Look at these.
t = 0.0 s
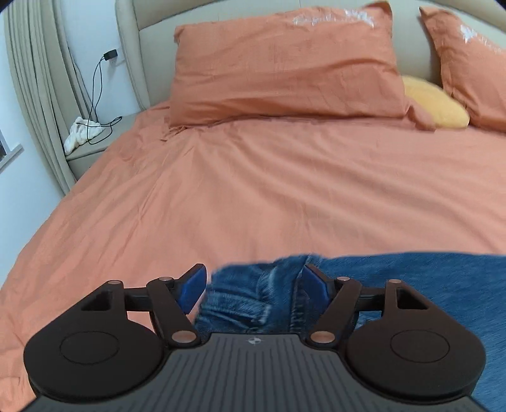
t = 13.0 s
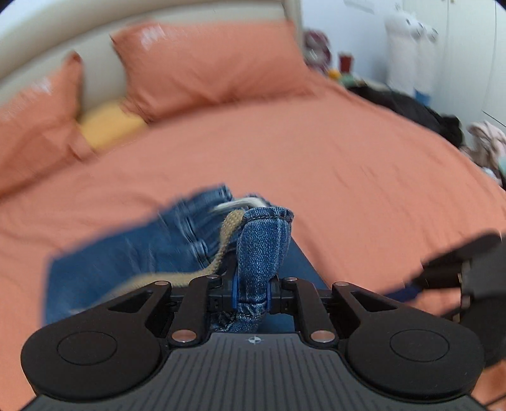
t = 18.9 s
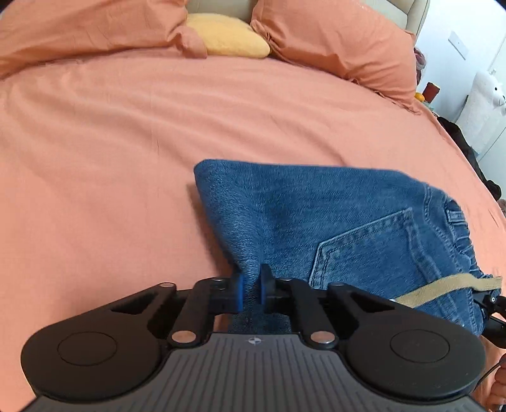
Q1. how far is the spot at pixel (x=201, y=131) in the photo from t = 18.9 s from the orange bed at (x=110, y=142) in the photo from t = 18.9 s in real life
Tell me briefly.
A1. roughly 11.4 centimetres

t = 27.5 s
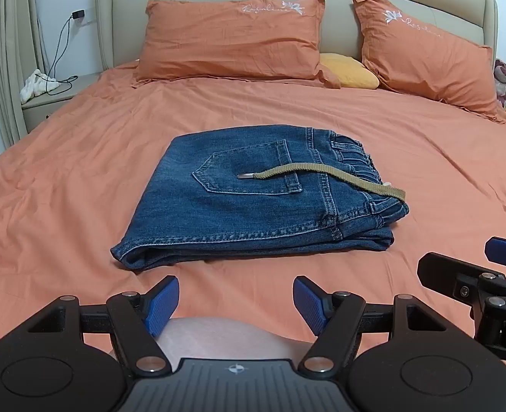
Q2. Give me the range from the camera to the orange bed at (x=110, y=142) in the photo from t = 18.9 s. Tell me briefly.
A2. About 23.0 centimetres.

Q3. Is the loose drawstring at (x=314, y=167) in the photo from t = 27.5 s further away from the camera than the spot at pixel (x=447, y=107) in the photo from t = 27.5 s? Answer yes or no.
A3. no

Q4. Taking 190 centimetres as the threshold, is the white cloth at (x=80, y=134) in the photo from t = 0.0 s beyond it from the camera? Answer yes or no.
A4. no

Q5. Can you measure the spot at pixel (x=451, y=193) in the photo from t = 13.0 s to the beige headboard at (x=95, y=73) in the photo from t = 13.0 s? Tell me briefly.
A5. About 115.0 centimetres apart.

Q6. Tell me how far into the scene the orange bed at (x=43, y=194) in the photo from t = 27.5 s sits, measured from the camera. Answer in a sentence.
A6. The depth is 41.7 centimetres.

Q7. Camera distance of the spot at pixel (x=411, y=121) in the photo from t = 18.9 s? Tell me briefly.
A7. Estimated at 58.8 centimetres.

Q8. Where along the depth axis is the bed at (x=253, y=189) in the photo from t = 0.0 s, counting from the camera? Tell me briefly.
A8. Around 37.5 centimetres.

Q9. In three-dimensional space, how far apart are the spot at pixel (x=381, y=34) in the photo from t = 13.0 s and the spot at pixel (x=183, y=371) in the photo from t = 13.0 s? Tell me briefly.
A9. Somewhere around 202.7 centimetres.

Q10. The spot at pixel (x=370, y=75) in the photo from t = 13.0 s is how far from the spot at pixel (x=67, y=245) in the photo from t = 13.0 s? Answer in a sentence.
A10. My estimate is 195.4 centimetres.

